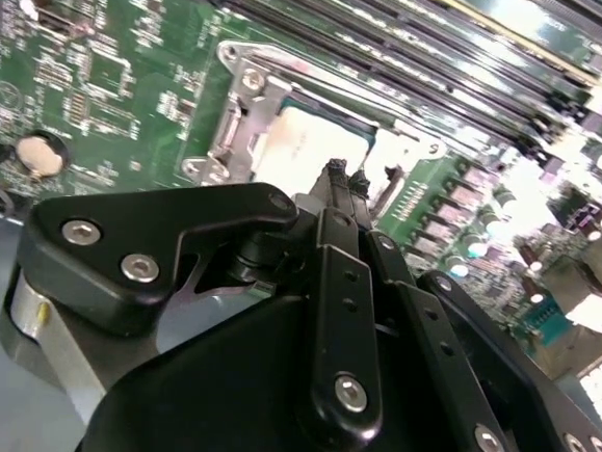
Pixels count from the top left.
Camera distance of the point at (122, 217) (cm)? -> 8.0 cm
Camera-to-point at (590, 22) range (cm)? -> 14.1 cm
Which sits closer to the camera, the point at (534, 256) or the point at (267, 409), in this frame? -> the point at (267, 409)
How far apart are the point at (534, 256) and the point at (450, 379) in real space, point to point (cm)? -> 15.2 cm
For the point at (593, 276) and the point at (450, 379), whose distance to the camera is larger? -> the point at (593, 276)
